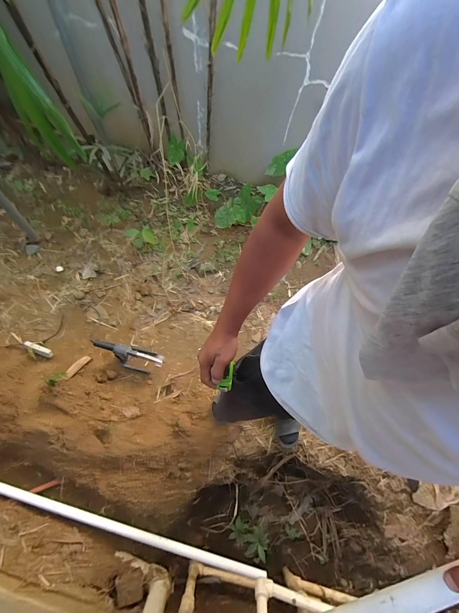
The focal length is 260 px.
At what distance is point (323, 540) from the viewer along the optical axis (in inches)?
48.86

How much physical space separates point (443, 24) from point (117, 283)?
1.56 m

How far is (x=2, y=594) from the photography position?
0.88m

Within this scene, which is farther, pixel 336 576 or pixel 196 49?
pixel 196 49

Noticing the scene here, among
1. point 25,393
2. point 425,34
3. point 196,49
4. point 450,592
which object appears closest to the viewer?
point 425,34

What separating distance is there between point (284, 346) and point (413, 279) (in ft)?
1.07

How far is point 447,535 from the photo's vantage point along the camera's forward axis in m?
1.05

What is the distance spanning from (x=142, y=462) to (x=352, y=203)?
48.87 inches

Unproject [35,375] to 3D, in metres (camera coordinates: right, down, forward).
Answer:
(-0.935, 0.332, 1.257)

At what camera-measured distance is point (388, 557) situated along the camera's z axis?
3.516ft

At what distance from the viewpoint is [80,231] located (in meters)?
1.67

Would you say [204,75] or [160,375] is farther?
[204,75]

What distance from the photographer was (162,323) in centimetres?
139.1

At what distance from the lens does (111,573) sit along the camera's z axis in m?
1.01

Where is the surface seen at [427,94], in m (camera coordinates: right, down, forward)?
(0.113, -0.120, 0.149)

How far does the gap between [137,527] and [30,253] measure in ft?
5.17

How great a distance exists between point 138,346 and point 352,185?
1298 millimetres

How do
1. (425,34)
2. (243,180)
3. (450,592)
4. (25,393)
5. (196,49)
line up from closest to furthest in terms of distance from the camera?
(425,34), (450,592), (25,393), (196,49), (243,180)

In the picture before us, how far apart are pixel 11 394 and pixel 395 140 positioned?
1.60m

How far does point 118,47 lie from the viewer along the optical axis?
114.8cm

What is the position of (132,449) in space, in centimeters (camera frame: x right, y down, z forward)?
(-40.6, 59.4, 108.8)

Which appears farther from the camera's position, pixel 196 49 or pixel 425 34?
pixel 196 49

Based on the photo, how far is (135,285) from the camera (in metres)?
1.49
